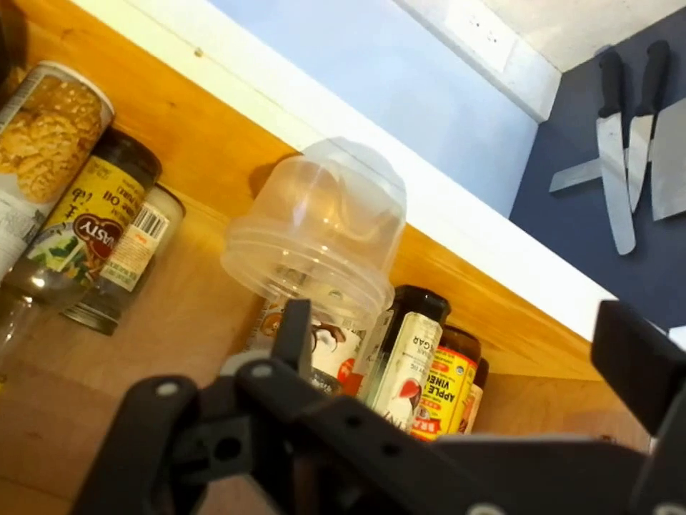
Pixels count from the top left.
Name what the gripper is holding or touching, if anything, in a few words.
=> Apparently a clear plastic container
Identify whichever of the point at (x=163, y=277) and the white-labelled bottle @ (x=406, y=365) lies farther from the camera.
=> point at (x=163, y=277)
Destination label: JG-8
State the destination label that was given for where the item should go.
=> The item should go to JG-8.
So which is further, the yellow-and-red vinegar bottle @ (x=442, y=393) or the point at (x=8, y=261)?
=> yellow-and-red vinegar bottle @ (x=442, y=393)
Are the camera and the spot @ (x=346, y=358) separated by more than 230 mm? Write 1 for yes and 0 for no.
=> 1
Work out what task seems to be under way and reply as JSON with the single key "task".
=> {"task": "moving a clear plastic container into or out of a drawer of bottles and jars"}
Tell me the distance from the camera to the yellow-labelled oil bottle @ (x=93, y=222). (Unit: millimeters) No need to be exact.
=> 393
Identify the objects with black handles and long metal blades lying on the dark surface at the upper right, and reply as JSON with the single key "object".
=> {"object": "knives"}
